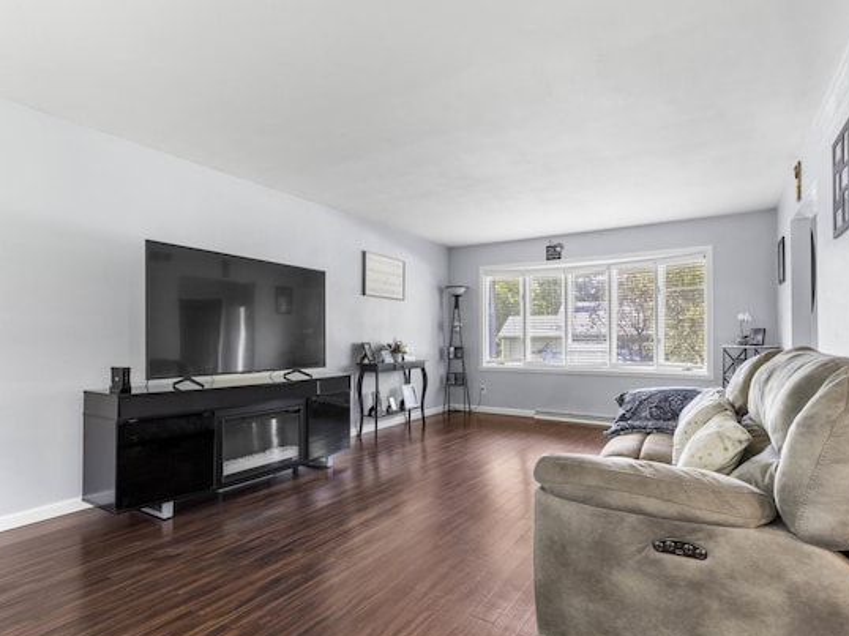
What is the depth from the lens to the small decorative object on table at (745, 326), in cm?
530.3
